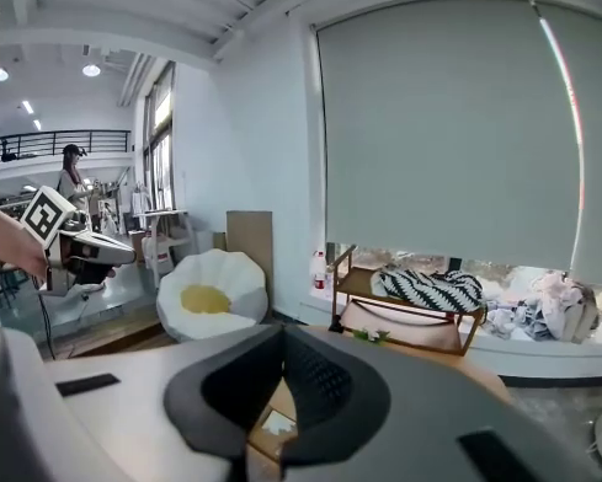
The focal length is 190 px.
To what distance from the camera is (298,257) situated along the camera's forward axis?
4.510 ft

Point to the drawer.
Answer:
(271, 423)

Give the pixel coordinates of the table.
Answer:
(426, 354)

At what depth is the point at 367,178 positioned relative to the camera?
118.1cm

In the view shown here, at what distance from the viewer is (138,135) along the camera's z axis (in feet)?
12.12

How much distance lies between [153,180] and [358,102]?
4812 mm

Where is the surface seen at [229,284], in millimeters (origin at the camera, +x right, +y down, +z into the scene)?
(-600, 373, 1494)

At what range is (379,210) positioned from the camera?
1182 millimetres

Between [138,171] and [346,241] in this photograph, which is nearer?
[346,241]

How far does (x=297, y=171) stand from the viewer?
4.068 feet

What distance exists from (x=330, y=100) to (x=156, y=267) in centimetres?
208.9

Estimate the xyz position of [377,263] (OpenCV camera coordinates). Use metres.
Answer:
(0.702, 0.210, 1.662)

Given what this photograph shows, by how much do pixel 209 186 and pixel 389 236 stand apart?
1809 mm

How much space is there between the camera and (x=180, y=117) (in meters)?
2.03

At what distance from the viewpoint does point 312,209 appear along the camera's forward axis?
1.26m

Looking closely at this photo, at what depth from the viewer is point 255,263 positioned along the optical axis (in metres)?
1.57

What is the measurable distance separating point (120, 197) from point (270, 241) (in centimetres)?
527.4

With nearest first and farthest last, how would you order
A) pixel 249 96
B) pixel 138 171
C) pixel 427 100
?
pixel 427 100 → pixel 249 96 → pixel 138 171

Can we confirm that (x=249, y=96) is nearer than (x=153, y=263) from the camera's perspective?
Yes
